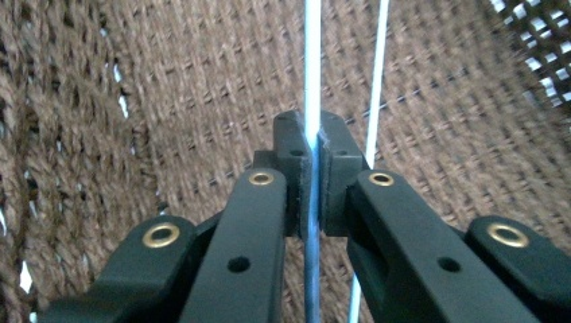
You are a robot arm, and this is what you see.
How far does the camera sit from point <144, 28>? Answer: about 18.8 cm
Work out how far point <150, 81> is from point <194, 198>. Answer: about 7.9 cm
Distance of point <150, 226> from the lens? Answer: about 6.5 cm
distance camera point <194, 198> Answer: about 16.8 cm
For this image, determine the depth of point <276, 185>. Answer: about 7.8 cm
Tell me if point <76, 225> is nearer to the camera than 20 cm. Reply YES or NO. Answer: YES
